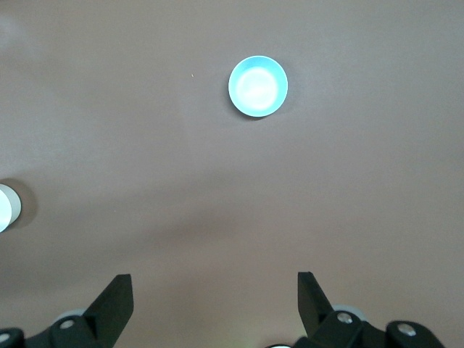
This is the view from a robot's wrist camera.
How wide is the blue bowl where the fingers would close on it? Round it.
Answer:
12 cm
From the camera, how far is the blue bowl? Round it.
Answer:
60 cm
